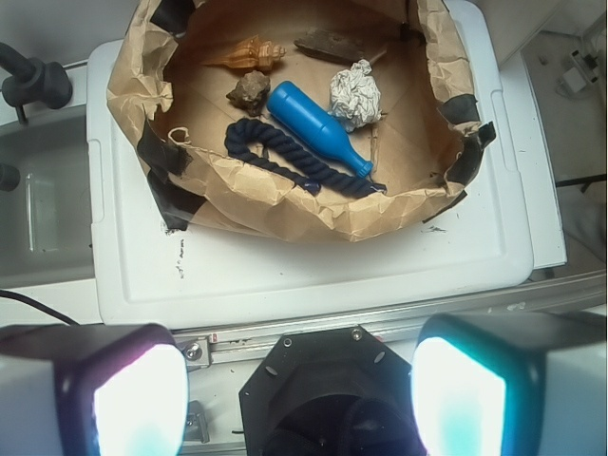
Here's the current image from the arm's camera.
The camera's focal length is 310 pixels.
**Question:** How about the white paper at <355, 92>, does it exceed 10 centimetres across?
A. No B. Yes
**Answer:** A

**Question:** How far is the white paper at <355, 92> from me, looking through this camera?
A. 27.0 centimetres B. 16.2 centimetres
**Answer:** A

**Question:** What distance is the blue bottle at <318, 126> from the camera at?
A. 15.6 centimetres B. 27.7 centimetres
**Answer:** B

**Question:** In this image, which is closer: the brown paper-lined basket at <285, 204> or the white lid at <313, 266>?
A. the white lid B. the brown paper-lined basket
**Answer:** B

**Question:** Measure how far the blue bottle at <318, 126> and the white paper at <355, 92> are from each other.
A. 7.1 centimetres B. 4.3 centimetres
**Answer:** B

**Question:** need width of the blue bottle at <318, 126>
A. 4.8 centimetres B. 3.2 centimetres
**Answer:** B

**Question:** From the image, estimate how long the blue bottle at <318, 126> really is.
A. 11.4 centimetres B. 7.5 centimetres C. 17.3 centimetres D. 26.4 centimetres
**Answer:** A

